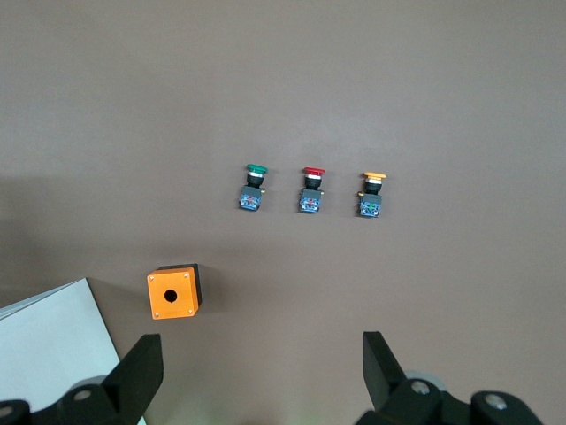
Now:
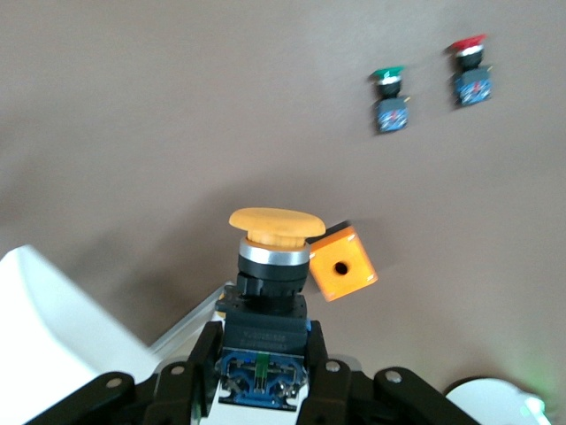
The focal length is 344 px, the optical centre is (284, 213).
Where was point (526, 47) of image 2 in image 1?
[353, 189]
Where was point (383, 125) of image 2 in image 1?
[241, 202]
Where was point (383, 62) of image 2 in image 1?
[259, 161]
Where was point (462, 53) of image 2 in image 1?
[308, 176]
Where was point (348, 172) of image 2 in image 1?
[210, 227]
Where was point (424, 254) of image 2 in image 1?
[246, 311]
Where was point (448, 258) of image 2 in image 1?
[264, 321]
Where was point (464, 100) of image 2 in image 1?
[302, 207]
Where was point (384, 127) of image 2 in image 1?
[242, 204]
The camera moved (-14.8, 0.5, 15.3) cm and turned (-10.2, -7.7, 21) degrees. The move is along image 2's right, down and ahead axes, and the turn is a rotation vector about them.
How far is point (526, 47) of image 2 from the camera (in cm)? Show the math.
In image 1: (353, 189)
Lens distortion: small
Without the rotation = (353, 189) rotated by (10.2, 7.7, -21) degrees = (379, 91)
Disparity in x = 379 - 526 = -147 px
Pixels from centre = 379 - 284 = 95 px
Depth = (focal length · move right - pixels from centre · move ahead) / disparity = (344 · (-14.8) - 95 · 15.3) / (-147) = (-5091.2 - 1453.5) / (-147) = -6544.7 / (-147) = 44.5 cm
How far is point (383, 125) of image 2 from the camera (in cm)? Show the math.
In image 1: (241, 202)
Lens distortion: small
Without the rotation = (241, 202) rotated by (10.2, 7.7, -21) degrees = (274, 149)
Disparity in x = 274 - 383 = -109 px
Pixels from centre = 274 - 284 = -10 px
Depth = (focal length · move right - pixels from centre · move ahead) / disparity = (344 · (-14.8) - (-10) · 15.3) / (-109) = (-5091.2 - (-153)) / (-109) = -4938.2 / (-109) = 45.3 cm
